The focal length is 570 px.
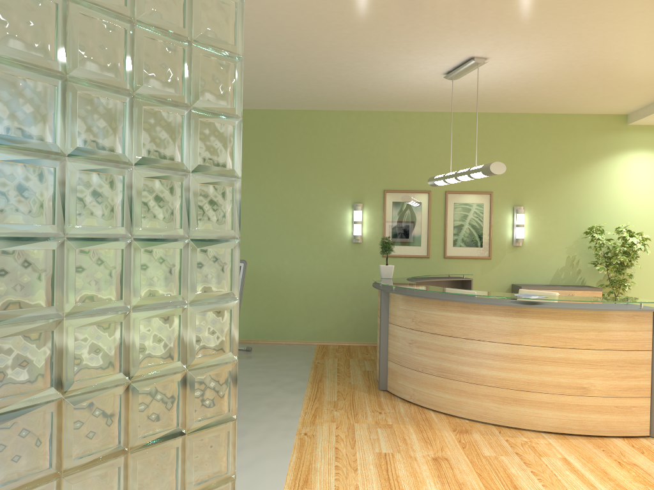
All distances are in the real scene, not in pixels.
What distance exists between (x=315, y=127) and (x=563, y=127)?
3649 millimetres

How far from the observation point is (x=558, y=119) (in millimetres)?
8338

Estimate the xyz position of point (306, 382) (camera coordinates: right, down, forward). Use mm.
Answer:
(-229, 1521, 6259)

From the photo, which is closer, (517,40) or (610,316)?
(610,316)

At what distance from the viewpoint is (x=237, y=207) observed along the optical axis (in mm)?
1860

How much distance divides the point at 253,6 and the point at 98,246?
12.2ft

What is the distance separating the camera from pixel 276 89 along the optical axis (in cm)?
730

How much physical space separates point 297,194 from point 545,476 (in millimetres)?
5481

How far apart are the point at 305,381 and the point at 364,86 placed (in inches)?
144

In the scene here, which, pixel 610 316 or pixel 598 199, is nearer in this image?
pixel 610 316

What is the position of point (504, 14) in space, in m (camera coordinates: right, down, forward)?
(1.48, -1.92, 4.72)

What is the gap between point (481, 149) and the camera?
8.37 metres

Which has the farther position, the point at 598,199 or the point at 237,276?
the point at 598,199

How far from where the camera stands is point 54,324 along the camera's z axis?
1392mm

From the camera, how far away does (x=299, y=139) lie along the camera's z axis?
27.7ft

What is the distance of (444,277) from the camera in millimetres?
8020

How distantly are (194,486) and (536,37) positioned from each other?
4.98 metres

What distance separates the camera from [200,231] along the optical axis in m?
1.75

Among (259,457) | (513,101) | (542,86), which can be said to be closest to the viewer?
(259,457)

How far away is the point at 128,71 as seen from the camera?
1.55 meters

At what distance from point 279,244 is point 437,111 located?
3.06m

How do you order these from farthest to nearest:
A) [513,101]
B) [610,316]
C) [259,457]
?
1. [513,101]
2. [610,316]
3. [259,457]

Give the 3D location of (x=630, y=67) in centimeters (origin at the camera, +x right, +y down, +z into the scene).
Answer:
(326, -191, 607)
